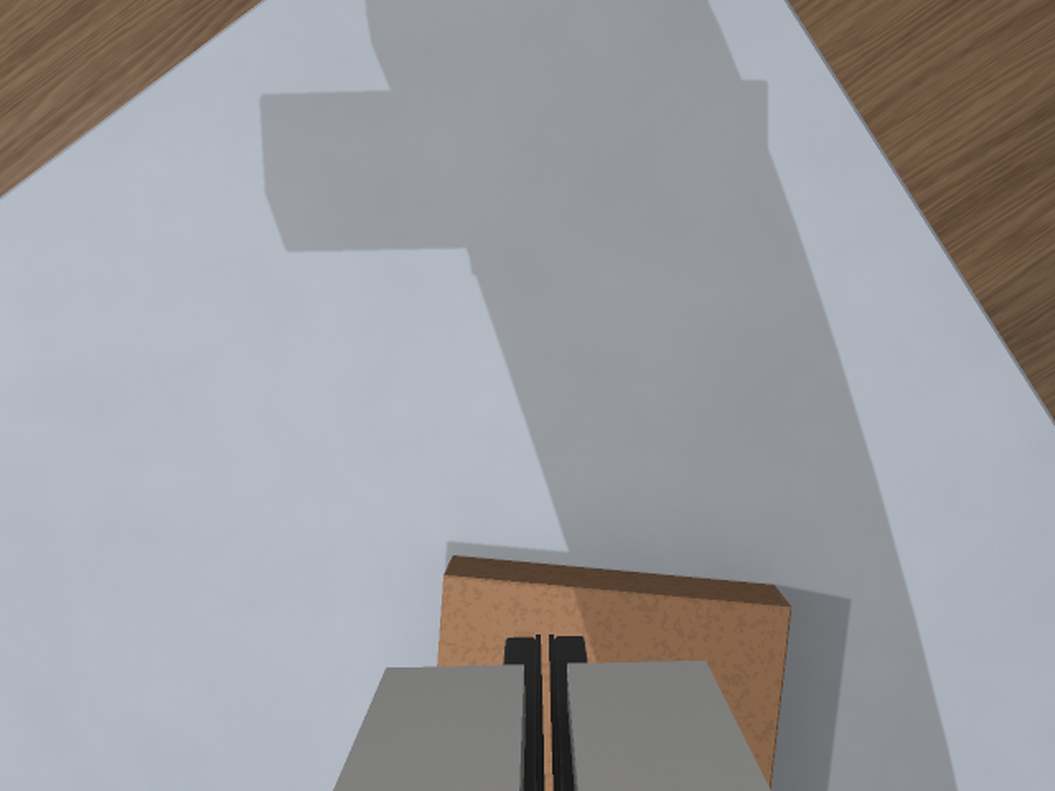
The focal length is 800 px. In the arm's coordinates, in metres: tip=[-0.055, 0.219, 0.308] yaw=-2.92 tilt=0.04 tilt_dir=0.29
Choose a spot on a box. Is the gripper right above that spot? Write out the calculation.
Box: pixel (625, 630)
Going straight down, the gripper lands at: (559, 433)
Error right in the picture ≈ 0.025 m
Error up in the picture ≈ -0.072 m
Picture right, in the arm's axes = (cos(yaw), sin(yaw)) = (cos(-2.92), sin(-2.92)) = (-0.976, -0.220)
Picture up, in the arm's axes = (-sin(yaw), cos(yaw)) = (0.220, -0.976)
Move = error right * picture right + error up * picture up = 0.025 * (-0.976, -0.220) + (-0.072) * (0.220, -0.976) = (-0.040, 0.065) m
Goal = tip + move = (-0.055, 0.219) + (-0.040, 0.065) = (-0.095, 0.284) m
Distance to move = sqrt((-0.040)^2 + 0.065^2) = 0.076 m
Lined up (within 0.02 m)? 0.076 >= 0.02, so no
